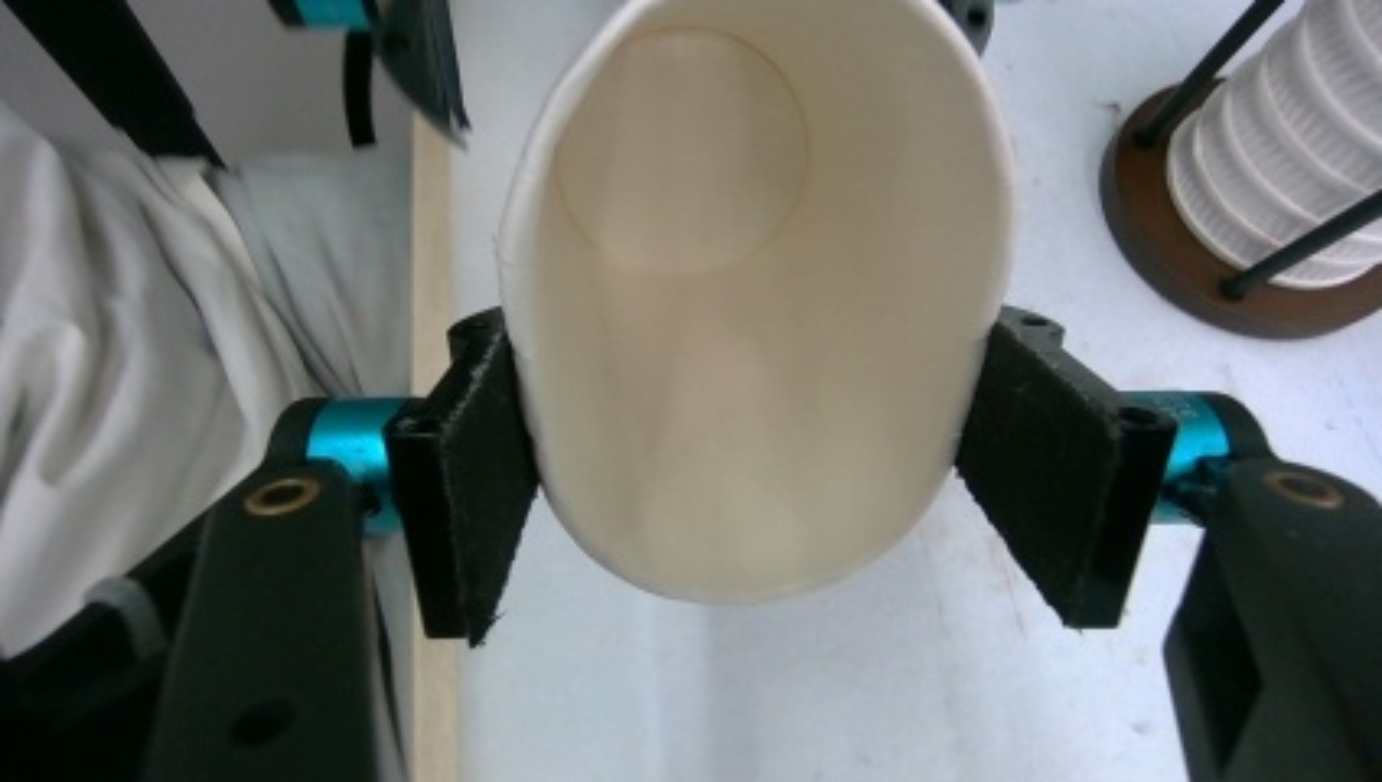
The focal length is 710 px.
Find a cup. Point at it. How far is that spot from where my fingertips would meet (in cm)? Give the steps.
Where the fingertips would meet: pixel (746, 431), depth ≈ 11.2 cm
Cup: pixel (735, 278), depth ≈ 15.9 cm
Ahead = object depth − fingertip depth = 15.9 − 11.2 = 4.7 cm
Right of the fingertips ≈ 0.1 cm
Down from the fingertips ≈ -3.1 cm
Straight-line distance = √(ahead² + right² + down²) = √(4.7² + 0.1² + (-3.1)²) = 5.6 cm
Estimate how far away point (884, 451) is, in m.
0.113
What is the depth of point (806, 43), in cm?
11.2
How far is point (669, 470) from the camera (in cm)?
11.9
